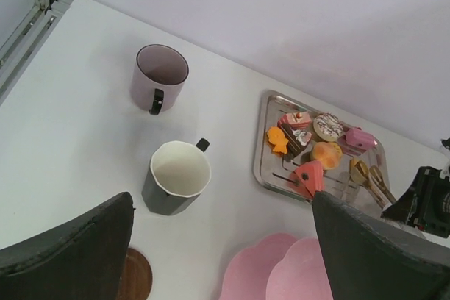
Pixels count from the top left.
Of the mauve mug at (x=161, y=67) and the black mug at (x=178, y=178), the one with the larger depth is the mauve mug.
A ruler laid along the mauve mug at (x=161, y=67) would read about 11.8 cm.
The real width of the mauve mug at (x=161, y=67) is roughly 7.8 cm.
